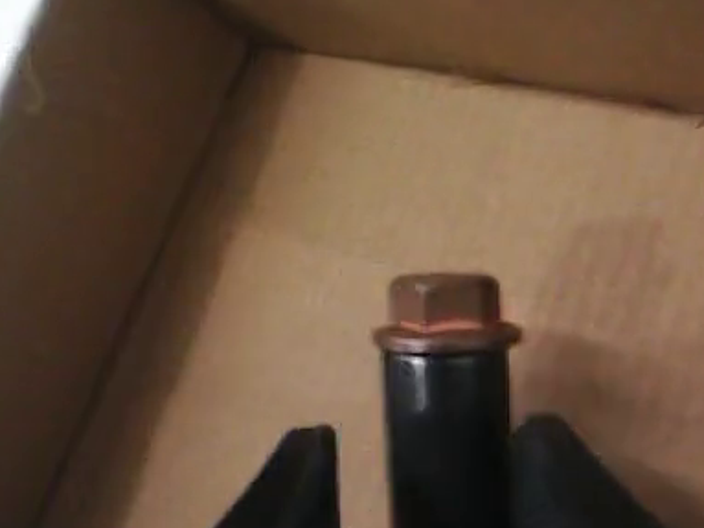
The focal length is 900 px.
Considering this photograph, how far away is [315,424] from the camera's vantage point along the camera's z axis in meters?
0.17

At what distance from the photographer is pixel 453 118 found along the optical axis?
0.554 ft

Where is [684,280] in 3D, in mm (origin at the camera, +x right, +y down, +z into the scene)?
(52, 3, 138)

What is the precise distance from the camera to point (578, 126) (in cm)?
15.4

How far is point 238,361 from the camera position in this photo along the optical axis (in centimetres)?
18.1

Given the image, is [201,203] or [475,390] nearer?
[475,390]

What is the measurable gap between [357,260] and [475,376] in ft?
0.21

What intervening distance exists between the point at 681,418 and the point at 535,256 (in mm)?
36

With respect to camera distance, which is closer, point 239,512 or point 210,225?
point 239,512

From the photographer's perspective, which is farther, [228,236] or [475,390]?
[228,236]

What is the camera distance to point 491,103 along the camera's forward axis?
16.5 cm

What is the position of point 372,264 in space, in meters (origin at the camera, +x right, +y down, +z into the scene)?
(0.004, 0.000, 0.170)

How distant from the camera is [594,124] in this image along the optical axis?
0.15 metres

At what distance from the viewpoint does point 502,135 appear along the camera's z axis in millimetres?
162

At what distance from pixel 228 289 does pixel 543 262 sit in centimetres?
6.8

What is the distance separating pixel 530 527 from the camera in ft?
0.34

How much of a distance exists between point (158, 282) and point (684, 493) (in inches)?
4.57
